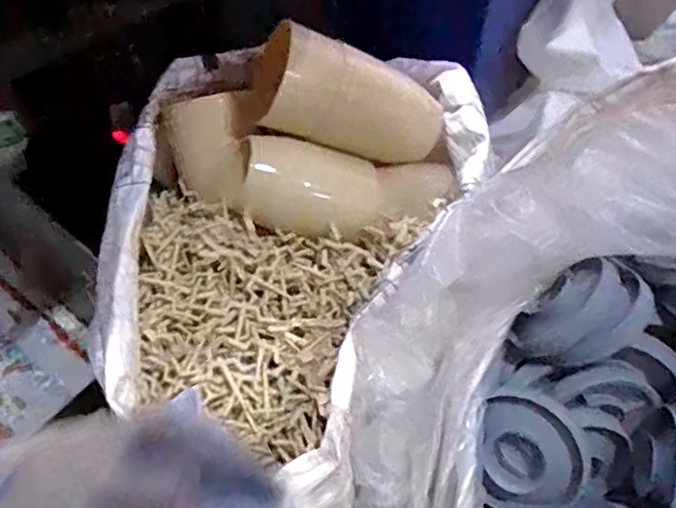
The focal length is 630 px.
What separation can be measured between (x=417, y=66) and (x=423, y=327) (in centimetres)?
53.5

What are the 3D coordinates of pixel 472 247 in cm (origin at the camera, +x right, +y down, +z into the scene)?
(14.5, -0.7, 68.0)

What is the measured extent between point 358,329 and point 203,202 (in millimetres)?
338

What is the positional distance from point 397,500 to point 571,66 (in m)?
0.951

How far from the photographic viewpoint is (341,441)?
648 mm

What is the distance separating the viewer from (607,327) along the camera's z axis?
666 mm

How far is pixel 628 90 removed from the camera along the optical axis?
820mm

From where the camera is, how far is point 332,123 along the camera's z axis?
2.890 feet

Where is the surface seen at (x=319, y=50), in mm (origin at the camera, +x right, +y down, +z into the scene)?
(-25, -270, 838)

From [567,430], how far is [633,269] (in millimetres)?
193

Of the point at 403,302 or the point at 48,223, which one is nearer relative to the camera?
the point at 403,302

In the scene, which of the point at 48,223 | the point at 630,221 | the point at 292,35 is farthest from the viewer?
the point at 48,223

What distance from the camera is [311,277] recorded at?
82.5 cm

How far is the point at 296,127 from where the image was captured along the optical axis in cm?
86.6

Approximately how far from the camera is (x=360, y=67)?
0.884 metres

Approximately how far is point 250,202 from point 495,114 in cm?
87.9

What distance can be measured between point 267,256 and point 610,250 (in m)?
0.423

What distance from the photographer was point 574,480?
663 millimetres

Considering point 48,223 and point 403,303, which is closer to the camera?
point 403,303

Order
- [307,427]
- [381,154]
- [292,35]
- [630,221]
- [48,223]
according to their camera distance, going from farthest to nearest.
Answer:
[48,223]
[381,154]
[292,35]
[307,427]
[630,221]

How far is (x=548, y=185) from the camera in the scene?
66.6cm

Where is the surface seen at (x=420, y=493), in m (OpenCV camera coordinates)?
(0.084, 0.244, 0.641)

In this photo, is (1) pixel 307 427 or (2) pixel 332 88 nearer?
(1) pixel 307 427
